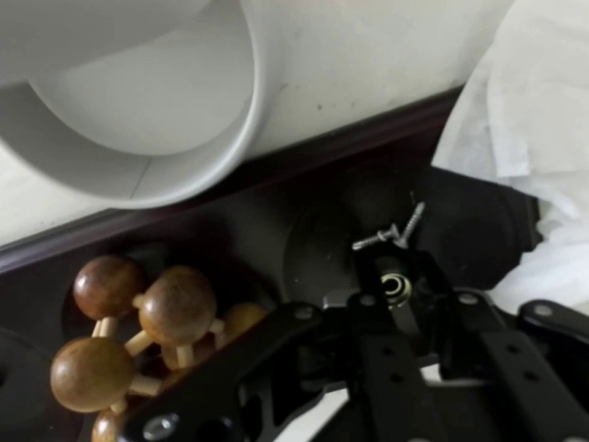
The dark tray seen at (253, 239) has a depth from the camera of 170 millimetres.
distance from the wooden ball model seen at (178, 306) to the dark tray seen at (253, 239) is roughly 40 millimetres
Along the camera's viewing axis, the wooden ball model seen at (178, 306) is 141 millimetres out.
Looking through the camera, the spot at pixel (421, 308) is about 146 millimetres away.
The distance from the camera to the spot at pixel (429, 169) is 157 millimetres.
The z-distance from the camera to the spot at pixel (496, 179) is 143 millimetres.
From where the picture was taken, the spot at pixel (499, 149) is about 136 millimetres away.
The spot at pixel (515, 40) and the spot at pixel (328, 218) sit about 83 millimetres from each other.
